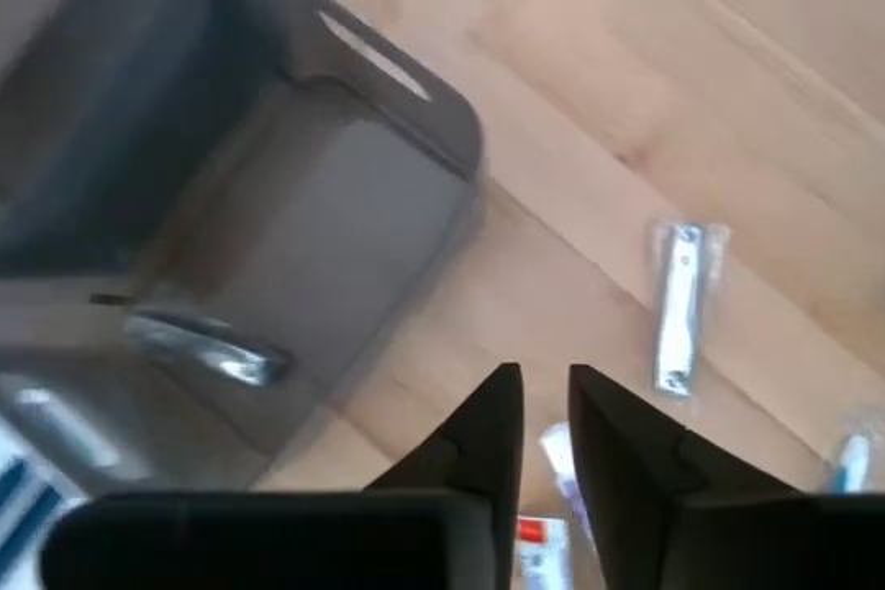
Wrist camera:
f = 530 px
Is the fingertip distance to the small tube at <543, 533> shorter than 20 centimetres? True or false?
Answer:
true
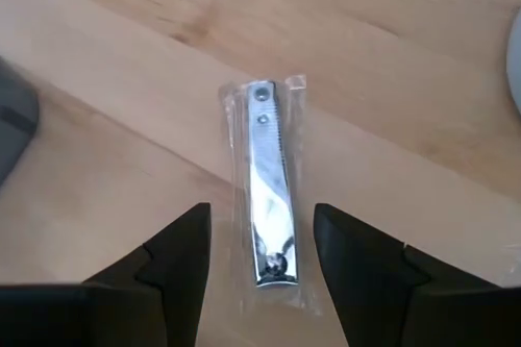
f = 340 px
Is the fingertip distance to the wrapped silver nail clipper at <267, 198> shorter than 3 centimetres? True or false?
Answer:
true
